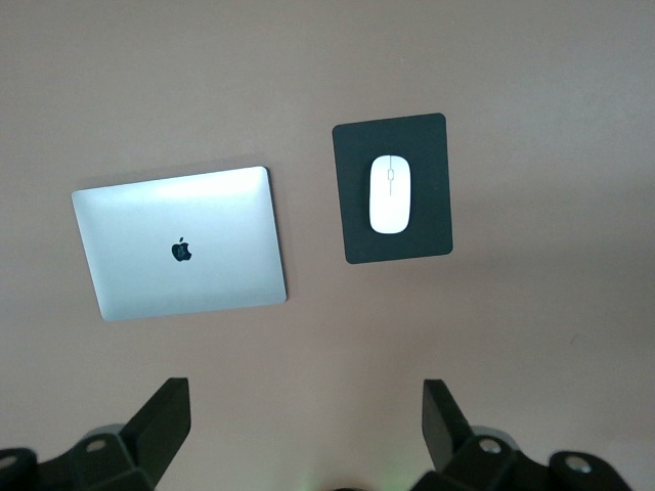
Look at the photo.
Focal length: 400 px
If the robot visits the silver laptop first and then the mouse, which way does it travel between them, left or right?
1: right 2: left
1
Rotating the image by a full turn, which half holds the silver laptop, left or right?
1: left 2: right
1
